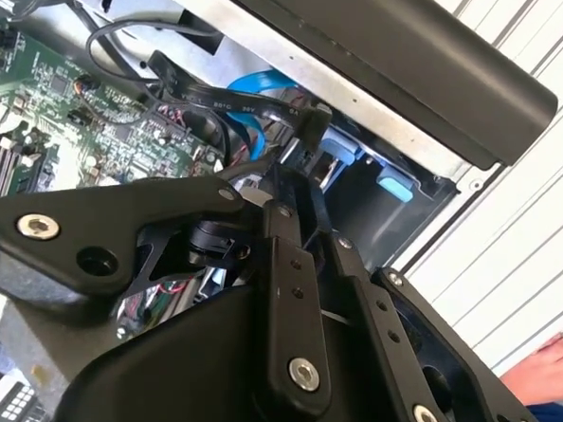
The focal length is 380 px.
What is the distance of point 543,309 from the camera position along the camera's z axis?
37.7 cm

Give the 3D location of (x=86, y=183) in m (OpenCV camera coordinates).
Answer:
(-0.173, -0.024, 0.329)

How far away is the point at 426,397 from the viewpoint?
7.1 centimetres

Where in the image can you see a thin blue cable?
(259, 82)

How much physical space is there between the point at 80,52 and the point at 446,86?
0.923 feet

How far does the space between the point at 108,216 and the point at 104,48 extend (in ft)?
0.85

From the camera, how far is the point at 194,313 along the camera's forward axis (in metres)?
0.08

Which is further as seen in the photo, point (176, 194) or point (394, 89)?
point (394, 89)

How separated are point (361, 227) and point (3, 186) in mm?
305

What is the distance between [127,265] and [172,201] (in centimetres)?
2.6

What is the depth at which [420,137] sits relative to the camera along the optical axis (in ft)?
0.47

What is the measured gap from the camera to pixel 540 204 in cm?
32.7

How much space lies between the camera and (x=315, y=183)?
15.3 cm

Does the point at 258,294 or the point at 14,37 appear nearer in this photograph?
the point at 258,294

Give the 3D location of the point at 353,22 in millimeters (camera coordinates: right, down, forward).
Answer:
(25, -65, 128)

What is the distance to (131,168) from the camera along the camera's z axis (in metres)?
0.32

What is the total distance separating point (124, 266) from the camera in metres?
0.07

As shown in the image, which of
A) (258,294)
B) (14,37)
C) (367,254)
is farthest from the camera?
(14,37)
